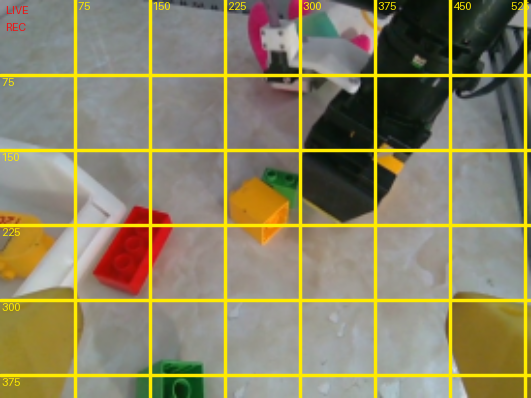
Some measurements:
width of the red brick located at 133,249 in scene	3.6 cm
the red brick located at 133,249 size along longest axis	6.5 cm
